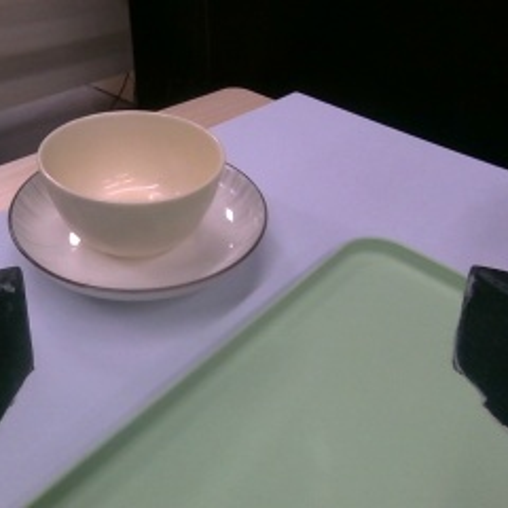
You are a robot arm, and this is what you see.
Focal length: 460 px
1. Does the width of the bowl at (130, 164) exceed 0.073 meters? (yes/no)
Yes.
2. please estimate depth for the white plate at (223, 240)
Answer in m.
Roughly 0.336 meters.
3. Depth reading at the bowl at (130, 164) (m)?
Roughly 0.359 meters.
